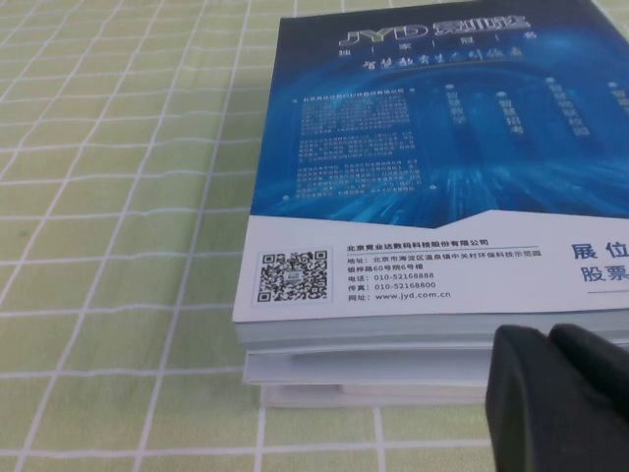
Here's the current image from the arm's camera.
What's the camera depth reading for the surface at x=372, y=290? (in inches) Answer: Somewhere near 8.7 in.
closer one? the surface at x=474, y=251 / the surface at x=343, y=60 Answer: The surface at x=474, y=251 is in front.
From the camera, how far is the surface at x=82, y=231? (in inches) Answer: Looks like 14.0 in.
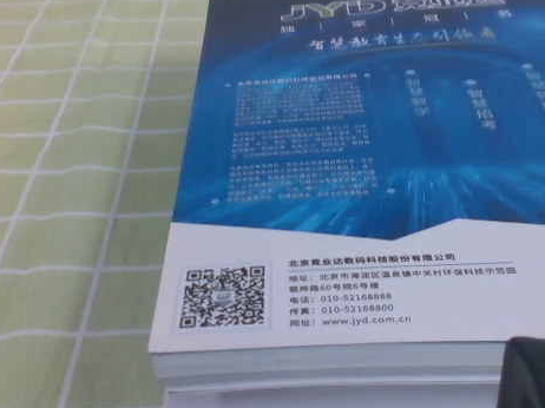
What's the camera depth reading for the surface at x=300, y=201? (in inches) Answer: Somewhere near 10.4 in.
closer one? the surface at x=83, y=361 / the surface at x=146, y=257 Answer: The surface at x=83, y=361 is in front.
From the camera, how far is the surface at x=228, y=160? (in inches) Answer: Looks like 11.4 in.
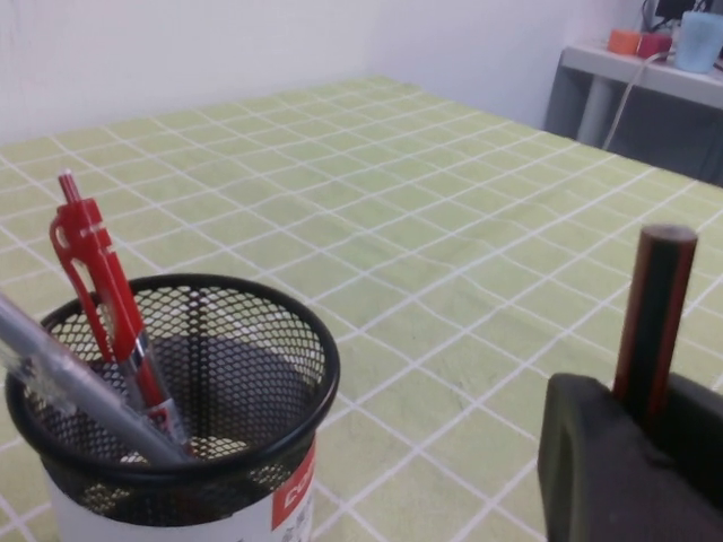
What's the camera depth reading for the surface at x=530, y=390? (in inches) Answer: Somewhere near 13.9 in.
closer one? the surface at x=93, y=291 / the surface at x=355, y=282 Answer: The surface at x=93, y=291 is in front.
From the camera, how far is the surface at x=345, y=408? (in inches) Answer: Looks like 12.9 in.
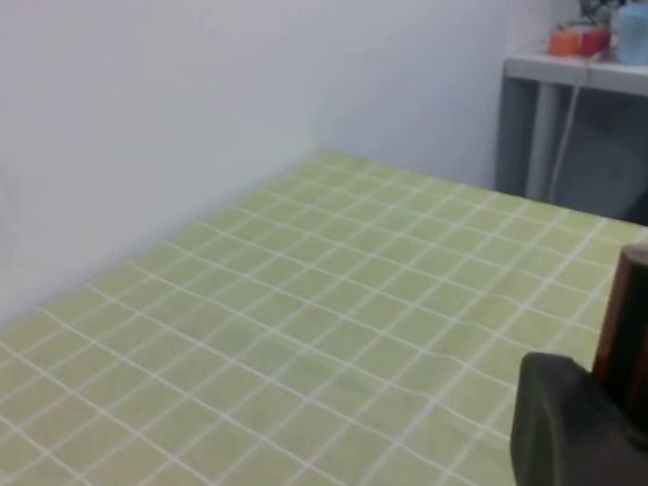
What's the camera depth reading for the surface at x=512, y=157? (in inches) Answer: Somewhere near 54.3 in.
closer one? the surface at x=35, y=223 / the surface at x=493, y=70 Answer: The surface at x=35, y=223 is in front.
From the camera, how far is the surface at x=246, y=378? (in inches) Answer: Looks like 21.5 in.
